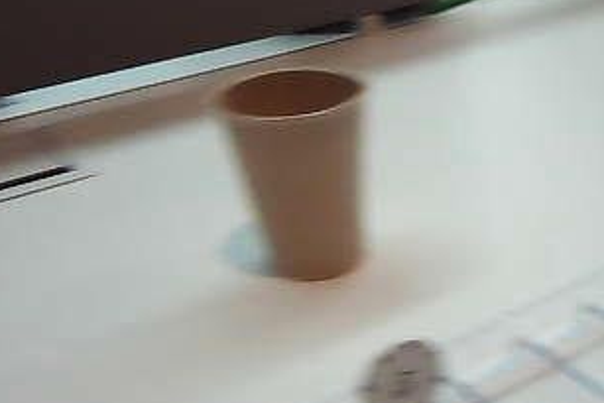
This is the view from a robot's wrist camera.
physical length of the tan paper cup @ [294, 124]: 10.6 centimetres
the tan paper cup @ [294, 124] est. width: 5.5 centimetres
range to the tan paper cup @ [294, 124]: 39.8 centimetres
